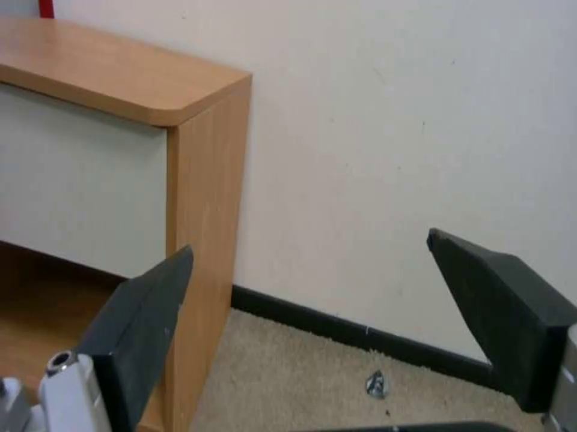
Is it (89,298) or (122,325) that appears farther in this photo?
(89,298)

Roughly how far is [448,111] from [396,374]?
49.2cm

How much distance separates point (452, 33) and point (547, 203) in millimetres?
374

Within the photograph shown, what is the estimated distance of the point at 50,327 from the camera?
1.766 feet

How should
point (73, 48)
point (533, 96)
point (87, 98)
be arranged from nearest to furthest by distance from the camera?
point (87, 98) → point (73, 48) → point (533, 96)

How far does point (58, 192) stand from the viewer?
35.0 cm

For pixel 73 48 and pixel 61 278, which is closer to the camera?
pixel 73 48

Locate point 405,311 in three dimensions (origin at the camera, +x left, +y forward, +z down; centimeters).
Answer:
(-31.4, 78.0, 19.3)

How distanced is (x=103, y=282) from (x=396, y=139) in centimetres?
68.8

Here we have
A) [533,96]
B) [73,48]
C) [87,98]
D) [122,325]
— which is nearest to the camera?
[122,325]

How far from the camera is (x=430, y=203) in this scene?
67.5 cm

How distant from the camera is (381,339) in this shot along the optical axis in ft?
2.513

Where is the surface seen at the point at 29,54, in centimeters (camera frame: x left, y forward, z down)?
(31.0, 34.7, -14.5)

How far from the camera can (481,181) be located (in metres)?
0.647

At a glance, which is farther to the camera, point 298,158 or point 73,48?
point 298,158

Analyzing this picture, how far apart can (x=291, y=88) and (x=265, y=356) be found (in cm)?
46.1

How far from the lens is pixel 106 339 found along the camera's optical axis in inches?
3.03

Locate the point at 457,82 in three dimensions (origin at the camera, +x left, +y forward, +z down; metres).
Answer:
(-0.342, 0.585, -0.202)

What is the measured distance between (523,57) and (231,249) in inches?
25.87

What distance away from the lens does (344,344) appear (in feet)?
2.540

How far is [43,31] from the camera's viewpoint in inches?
19.01

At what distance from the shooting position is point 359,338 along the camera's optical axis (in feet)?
2.520

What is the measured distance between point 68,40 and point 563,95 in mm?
914
